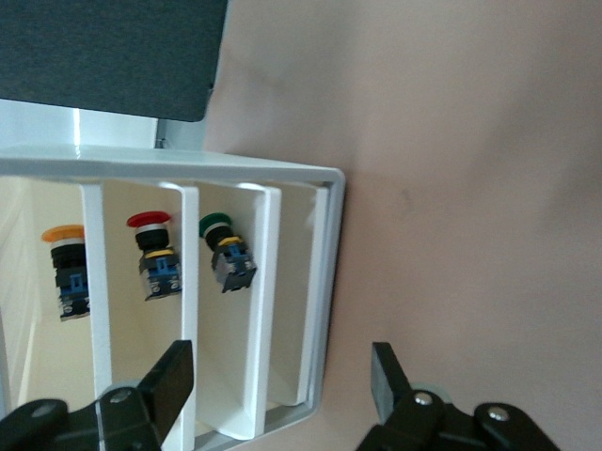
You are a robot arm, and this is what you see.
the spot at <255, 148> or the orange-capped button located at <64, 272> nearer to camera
orange-capped button located at <64, 272>
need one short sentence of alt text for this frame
A robot gripper hovers near a white divided bin holding orange, red and green push buttons.
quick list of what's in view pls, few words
divided white bin, three push-button switches, black gripper fingers, dark grey panel
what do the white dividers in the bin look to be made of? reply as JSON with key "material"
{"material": "plastic"}
